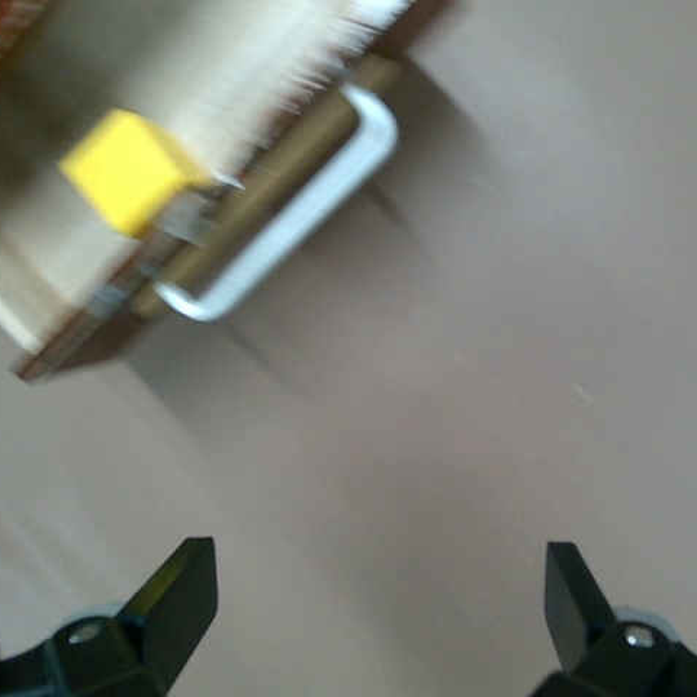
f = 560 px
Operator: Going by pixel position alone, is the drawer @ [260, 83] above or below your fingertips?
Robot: In the picture, the drawer @ [260, 83] is above the fingertips.
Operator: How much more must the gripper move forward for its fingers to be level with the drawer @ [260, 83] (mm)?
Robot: 204 millimetres along the approach axis.
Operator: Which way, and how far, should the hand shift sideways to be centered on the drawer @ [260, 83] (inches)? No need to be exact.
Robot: It's 3 inches left.
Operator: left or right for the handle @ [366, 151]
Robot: Easy: left.
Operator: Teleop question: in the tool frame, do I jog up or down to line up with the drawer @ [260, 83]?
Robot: It's up.
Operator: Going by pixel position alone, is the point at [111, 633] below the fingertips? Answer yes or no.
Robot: Yes.
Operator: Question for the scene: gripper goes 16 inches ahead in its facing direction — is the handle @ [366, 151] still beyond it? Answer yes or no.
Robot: no
